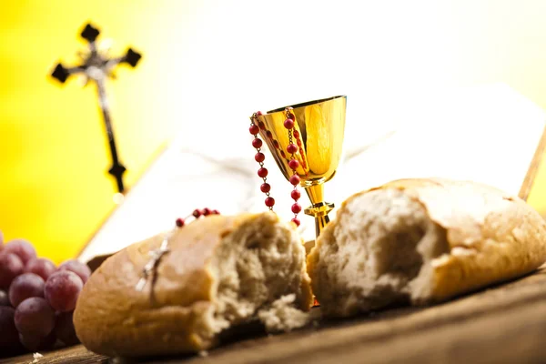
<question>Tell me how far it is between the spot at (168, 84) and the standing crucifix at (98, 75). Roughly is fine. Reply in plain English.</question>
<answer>The direct distance between the spot at (168, 84) and the standing crucifix at (98, 75) works out to 110 millimeters.</answer>
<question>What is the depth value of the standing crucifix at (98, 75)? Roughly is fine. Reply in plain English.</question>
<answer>Measured from the camera, the standing crucifix at (98, 75) is 1057 millimeters away.</answer>
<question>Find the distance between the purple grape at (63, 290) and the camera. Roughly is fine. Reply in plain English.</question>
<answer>Measured from the camera, the purple grape at (63, 290) is 592 millimeters away.</answer>
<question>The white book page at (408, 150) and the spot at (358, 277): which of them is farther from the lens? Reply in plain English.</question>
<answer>Of the pair the white book page at (408, 150) and the spot at (358, 277), the one farther out is the white book page at (408, 150).</answer>
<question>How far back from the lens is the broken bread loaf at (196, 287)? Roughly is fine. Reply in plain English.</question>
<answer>The broken bread loaf at (196, 287) sits 421 millimeters from the camera.</answer>
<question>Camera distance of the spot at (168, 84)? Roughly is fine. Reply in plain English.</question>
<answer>In this image, the depth of the spot at (168, 84) is roughly 1140 millimeters.</answer>
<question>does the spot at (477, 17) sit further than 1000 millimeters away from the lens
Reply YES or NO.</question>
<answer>NO</answer>
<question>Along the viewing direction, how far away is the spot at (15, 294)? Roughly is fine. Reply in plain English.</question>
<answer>The range from the camera to the spot at (15, 294) is 615 millimeters.</answer>
